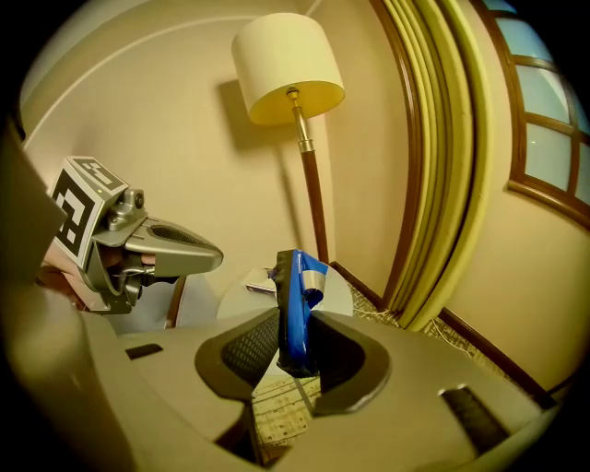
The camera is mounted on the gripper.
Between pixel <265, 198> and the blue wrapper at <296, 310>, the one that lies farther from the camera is pixel <265, 198>.
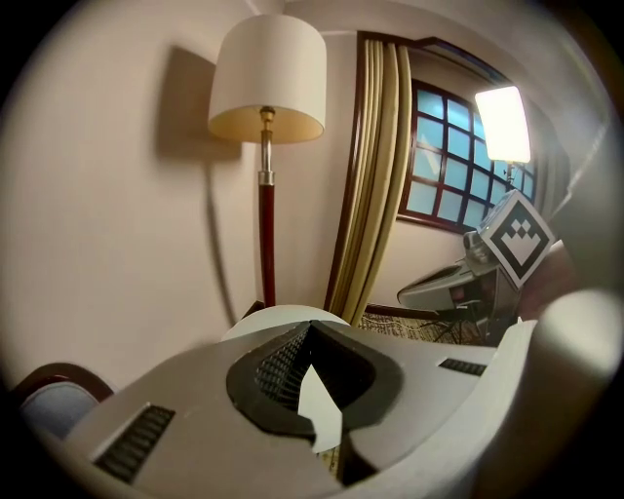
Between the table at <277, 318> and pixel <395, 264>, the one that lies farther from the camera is pixel <395, 264>.
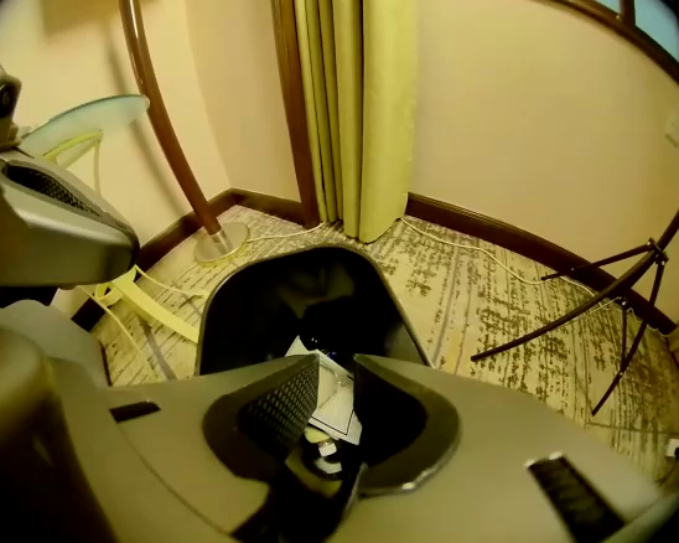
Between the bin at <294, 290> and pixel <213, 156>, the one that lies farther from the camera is pixel <213, 156>.
